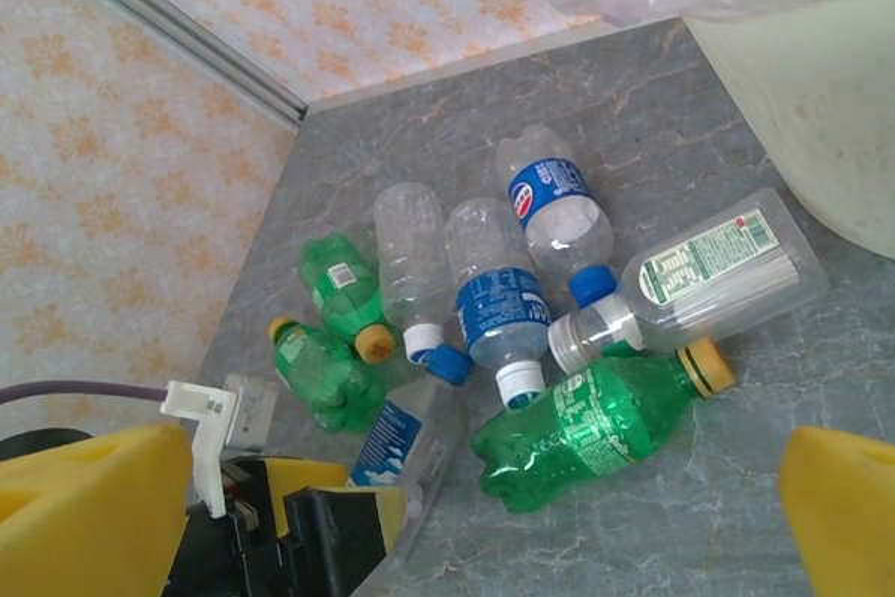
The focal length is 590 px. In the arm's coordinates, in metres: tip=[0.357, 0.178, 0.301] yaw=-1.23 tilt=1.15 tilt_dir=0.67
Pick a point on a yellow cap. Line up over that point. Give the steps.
Yellow cap: pixel (711, 374)
Going straight down, the gripper lands at: (828, 563)
Error right in the picture ≈ -0.025 m
Error up in the picture ≈ 0.089 m
Picture right, in the arm's axes = (cos(yaw), sin(yaw)) = (cos(-1.23), sin(-1.23)) = (0.334, -0.942)
Picture up, in the arm's axes = (-sin(yaw), cos(yaw)) = (0.942, 0.334)
Move = error right · picture right + error up · picture up = -0.025 · (0.334, -0.942) + 0.089 · (0.942, 0.334) = (0.075, 0.053) m
Target = tip + move = (0.357, 0.178) + (0.075, 0.053) = (0.432, 0.231) m
Length of the move = √(0.075² + 0.053²) = 0.092 m
Lined up before the move (within 0.02 m)? 0.092 ≥ 0.02, so no
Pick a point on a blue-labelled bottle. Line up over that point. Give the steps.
Blue-labelled bottle: pixel (501, 306)
Going straight down, the gripper lands at: (828, 563)
Error right in the picture ≈ -0.150 m
Error up in the picture ≈ 0.160 m
Picture right, in the arm's axes = (cos(yaw), sin(yaw)) = (cos(-1.23), sin(-1.23)) = (0.334, -0.942)
Picture up, in the arm's axes = (-sin(yaw), cos(yaw)) = (0.942, 0.334)
Move = error right · picture right + error up · picture up = -0.150 · (0.334, -0.942) + 0.160 · (0.942, 0.334) = (0.101, 0.195) m
Target = tip + move = (0.357, 0.178) + (0.101, 0.195) = (0.458, 0.373) m
Length of the move = √(0.101² + 0.195²) = 0.220 m
Lined up before the move (within 0.02 m)? 0.220 ≥ 0.02, so no
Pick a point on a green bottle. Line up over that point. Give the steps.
Green bottle: pixel (618, 410)
Going straight down, the gripper lands at: (828, 563)
Error right in the picture ≈ -0.074 m
Error up in the picture ≈ 0.075 m
Picture right, in the arm's axes = (cos(yaw), sin(yaw)) = (cos(-1.23), sin(-1.23)) = (0.334, -0.942)
Picture up, in the arm's axes = (-sin(yaw), cos(yaw)) = (0.942, 0.334)
Move = error right · picture right + error up · picture up = -0.074 · (0.334, -0.942) + 0.075 · (0.942, 0.334) = (0.046, 0.095) m
Target = tip + move = (0.357, 0.178) + (0.046, 0.095) = (0.403, 0.273) m
Length of the move = √(0.046² + 0.095²) = 0.106 m
Lined up before the move (within 0.02 m)? 0.106 ≥ 0.02, so no
